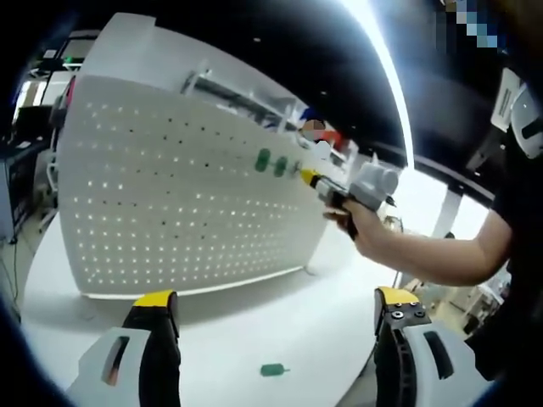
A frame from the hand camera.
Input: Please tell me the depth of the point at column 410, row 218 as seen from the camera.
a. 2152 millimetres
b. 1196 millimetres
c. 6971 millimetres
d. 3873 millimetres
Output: d
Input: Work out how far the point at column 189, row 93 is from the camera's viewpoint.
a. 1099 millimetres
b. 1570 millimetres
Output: b
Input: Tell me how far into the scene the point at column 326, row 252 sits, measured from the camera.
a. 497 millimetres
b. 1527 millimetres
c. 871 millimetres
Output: c
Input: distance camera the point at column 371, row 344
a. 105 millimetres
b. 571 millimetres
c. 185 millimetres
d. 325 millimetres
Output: d
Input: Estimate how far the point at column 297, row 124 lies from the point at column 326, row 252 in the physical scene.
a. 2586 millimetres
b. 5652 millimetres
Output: a
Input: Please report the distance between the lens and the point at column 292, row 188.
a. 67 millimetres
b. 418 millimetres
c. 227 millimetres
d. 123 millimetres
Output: b
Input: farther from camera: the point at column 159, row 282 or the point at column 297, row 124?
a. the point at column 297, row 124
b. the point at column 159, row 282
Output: a
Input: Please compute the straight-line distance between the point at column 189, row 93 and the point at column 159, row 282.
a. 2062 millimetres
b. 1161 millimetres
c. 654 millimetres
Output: a
